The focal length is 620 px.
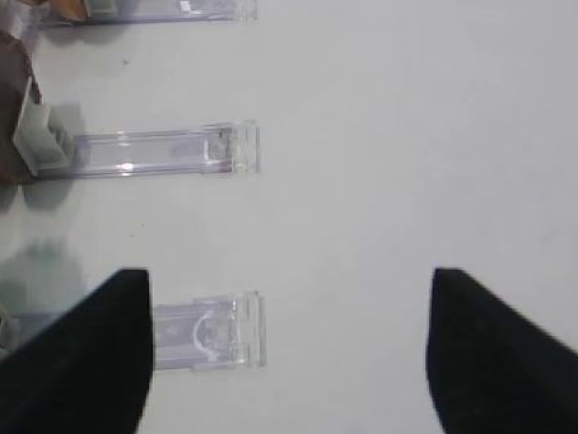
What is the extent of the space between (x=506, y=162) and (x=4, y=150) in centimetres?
29.1

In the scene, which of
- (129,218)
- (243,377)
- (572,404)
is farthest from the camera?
(129,218)

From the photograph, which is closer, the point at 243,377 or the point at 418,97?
the point at 243,377

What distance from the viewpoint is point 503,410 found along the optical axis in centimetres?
8.9

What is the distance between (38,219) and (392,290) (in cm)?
20.3

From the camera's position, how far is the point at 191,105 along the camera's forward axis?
41.1 cm

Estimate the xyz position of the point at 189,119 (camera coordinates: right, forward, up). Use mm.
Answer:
(-65, 404, 64)

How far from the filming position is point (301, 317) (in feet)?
1.077

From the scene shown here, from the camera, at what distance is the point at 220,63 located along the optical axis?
0.433m

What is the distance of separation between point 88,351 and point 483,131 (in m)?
0.361

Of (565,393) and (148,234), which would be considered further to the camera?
(148,234)

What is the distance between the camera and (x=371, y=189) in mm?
375

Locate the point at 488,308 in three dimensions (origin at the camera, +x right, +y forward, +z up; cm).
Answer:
(3.2, 10.1, -1.5)

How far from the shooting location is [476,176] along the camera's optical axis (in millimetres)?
384

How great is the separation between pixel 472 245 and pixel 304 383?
126mm

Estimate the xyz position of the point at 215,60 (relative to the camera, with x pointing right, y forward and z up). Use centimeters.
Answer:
(-5.2, 43.4, 11.1)

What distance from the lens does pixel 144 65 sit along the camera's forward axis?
0.428 meters

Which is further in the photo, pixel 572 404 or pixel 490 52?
pixel 490 52

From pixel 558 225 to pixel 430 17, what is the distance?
0.630 feet

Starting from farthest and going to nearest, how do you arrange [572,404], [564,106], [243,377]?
[564,106]
[243,377]
[572,404]

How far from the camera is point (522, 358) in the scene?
0.282 ft

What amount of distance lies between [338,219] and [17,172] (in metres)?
0.179

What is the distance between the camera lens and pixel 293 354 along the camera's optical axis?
318mm
